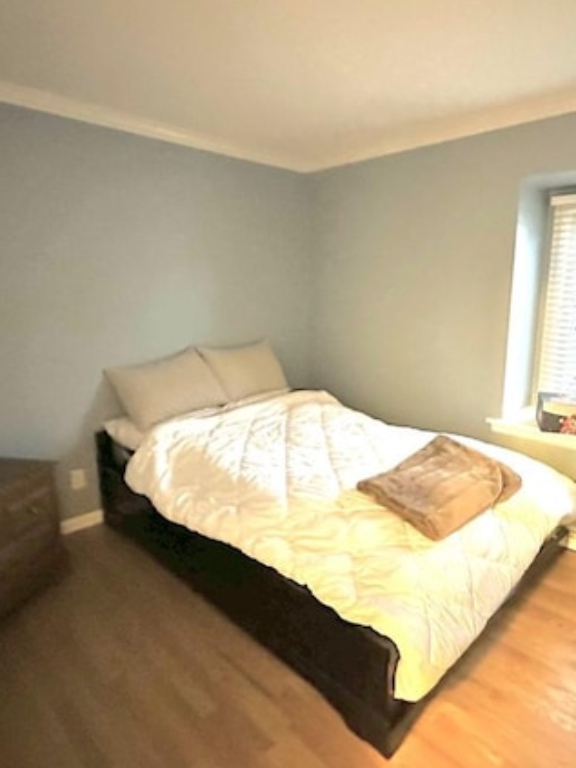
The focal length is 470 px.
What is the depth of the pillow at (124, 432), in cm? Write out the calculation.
Edge pixels: (106, 421), (137, 449)
Real size ≈ 22.6 cm
Size in the image = sqrt((137 - 106)^2 + (449 - 421)^2) = 42 px
Depth = focal length * real size / size in the image = 470 * 22.6 / 42 = 252.9 cm
